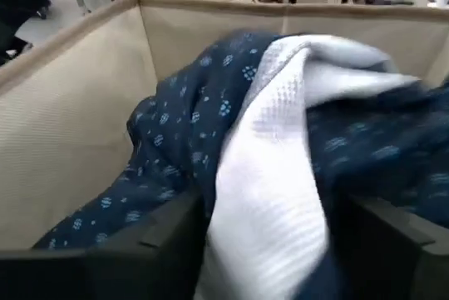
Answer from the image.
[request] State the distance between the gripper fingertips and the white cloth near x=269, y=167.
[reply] about 3.1cm
